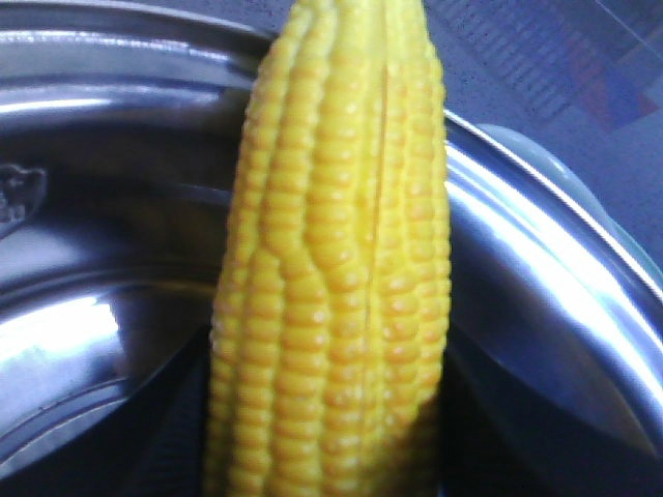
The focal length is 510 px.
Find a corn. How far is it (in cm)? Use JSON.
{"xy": [333, 299], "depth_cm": 8.3}
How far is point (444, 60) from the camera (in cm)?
42.0
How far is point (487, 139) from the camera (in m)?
0.132
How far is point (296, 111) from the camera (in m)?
0.087
